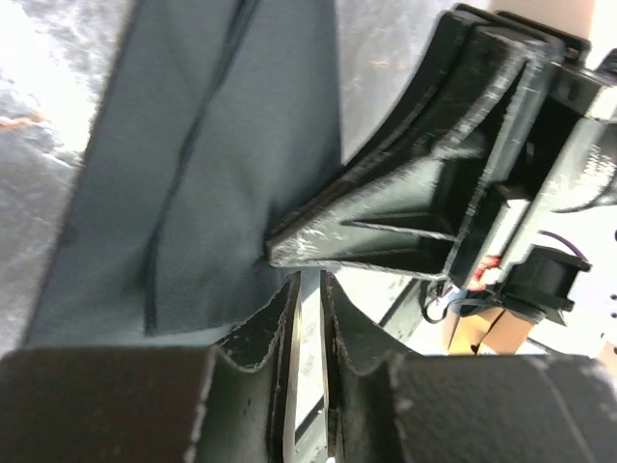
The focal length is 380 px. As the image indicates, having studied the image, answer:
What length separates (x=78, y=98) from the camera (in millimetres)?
93

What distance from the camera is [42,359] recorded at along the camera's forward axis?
1.32 inches

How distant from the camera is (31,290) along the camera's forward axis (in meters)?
0.101

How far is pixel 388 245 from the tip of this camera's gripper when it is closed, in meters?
0.046

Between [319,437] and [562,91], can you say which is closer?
[562,91]

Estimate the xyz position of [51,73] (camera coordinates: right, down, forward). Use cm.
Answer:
(-6.1, -3.7, 8.6)

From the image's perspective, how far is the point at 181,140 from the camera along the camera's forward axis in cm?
12.0

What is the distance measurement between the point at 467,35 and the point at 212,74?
0.090m

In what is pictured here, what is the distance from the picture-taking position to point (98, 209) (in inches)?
4.23

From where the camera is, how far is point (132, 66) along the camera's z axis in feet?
0.327

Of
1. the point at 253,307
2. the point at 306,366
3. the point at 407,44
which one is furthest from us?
the point at 306,366

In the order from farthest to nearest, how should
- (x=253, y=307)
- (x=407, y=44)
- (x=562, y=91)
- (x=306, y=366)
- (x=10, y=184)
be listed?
(x=306, y=366) > (x=407, y=44) > (x=253, y=307) > (x=562, y=91) > (x=10, y=184)

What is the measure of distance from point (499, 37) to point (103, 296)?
15.0cm

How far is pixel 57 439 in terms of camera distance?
0.096ft

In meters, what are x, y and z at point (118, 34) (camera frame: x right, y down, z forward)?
(-0.049, -0.050, 0.094)

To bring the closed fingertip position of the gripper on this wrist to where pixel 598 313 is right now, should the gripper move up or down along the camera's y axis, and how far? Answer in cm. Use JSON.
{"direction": "down", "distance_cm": 6.5}

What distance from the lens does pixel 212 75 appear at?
12.0cm

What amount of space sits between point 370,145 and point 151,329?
4.45 inches

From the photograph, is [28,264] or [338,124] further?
[338,124]

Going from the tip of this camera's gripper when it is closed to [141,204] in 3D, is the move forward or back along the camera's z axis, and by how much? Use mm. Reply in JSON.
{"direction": "back", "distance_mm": 32}

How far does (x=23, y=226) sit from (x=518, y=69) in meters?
0.146

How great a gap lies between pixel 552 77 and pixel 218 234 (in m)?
0.127

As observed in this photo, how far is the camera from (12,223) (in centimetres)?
9.2

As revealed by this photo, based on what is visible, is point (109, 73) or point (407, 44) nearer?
point (109, 73)

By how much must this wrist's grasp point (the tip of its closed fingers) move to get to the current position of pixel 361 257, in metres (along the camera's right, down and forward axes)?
(0.023, -0.007, 0.026)

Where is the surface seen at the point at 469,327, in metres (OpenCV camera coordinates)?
(0.336, 0.203, 0.810)

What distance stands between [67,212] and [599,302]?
1.537 ft
